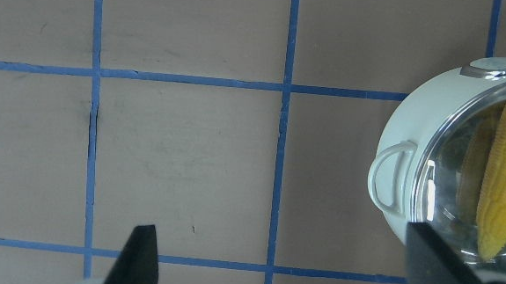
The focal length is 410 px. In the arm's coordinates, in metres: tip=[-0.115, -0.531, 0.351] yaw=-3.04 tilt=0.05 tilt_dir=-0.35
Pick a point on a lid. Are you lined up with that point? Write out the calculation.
Lid: at (451, 191)
Going straight down, the gripper lands at: (268, 108)
Gap right in the image: about 0.215 m
Gap up in the image: about -0.094 m
Image right, in the arm's axes = (cos(yaw), sin(yaw)) = (cos(-3.04), sin(-3.04)) = (-0.995, -0.101)
Image up, in the arm's axes = (-sin(yaw), cos(yaw)) = (0.101, -0.995)
Move = gap right * image right + gap up * image up = 0.215 * (-0.995, -0.101) + (-0.094) * (0.101, -0.995) = (-0.223, 0.072) m
Target = tip + move = (-0.115, -0.531) + (-0.223, 0.072) = (-0.338, -0.459) m
Distance to move = sqrt((-0.223)^2 + 0.072^2) = 0.234 m
Lined up (within 0.02 m)? 0.234 >= 0.02, so no
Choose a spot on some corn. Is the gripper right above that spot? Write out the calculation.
Corn: at (501, 210)
Going straight down, the gripper lands at: (268, 108)
Gap right in the image: about 0.241 m
Gap up in the image: about -0.096 m
Image right, in the arm's axes = (cos(yaw), sin(yaw)) = (cos(-3.04), sin(-3.04)) = (-0.995, -0.101)
Image up, in the arm's axes = (-sin(yaw), cos(yaw)) = (0.101, -0.995)
Move = gap right * image right + gap up * image up = 0.241 * (-0.995, -0.101) + (-0.096) * (0.101, -0.995) = (-0.249, 0.071) m
Target = tip + move = (-0.115, -0.531) + (-0.249, 0.071) = (-0.364, -0.460) m
Distance to move = sqrt((-0.249)^2 + 0.071^2) = 0.259 m
Lined up (within 0.02 m)? 0.259 >= 0.02, so no
